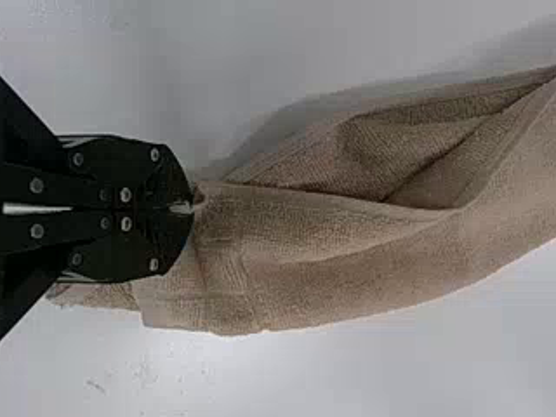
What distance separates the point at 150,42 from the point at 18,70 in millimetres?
66

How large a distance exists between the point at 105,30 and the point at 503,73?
0.231m

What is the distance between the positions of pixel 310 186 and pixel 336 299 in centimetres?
7.7

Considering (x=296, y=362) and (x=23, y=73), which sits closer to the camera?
(x=23, y=73)

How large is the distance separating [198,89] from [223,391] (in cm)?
23.0

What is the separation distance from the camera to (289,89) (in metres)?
0.220

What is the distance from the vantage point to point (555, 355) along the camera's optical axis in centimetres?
33.8

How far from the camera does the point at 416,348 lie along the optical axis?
310 mm

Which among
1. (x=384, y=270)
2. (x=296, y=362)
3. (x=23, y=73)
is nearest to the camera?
(x=23, y=73)

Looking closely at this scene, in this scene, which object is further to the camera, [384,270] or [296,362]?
[296,362]

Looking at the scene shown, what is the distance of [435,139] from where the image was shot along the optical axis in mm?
215

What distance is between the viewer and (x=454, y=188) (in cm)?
21.8

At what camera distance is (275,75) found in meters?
0.216

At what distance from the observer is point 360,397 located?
0.329m

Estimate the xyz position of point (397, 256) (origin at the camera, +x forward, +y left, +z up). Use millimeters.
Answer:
(238, -77, -31)

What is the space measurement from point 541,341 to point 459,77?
0.876ft

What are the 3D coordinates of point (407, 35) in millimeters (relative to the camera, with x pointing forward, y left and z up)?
(213, -76, 101)

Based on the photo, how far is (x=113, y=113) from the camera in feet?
0.703

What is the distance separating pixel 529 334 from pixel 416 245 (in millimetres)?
186

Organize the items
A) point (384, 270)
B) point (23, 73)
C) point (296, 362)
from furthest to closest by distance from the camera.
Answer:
point (296, 362)
point (384, 270)
point (23, 73)

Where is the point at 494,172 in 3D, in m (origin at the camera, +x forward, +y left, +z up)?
(0.210, -0.128, 0.021)

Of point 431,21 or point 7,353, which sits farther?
point 7,353

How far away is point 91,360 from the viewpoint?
10.85 inches
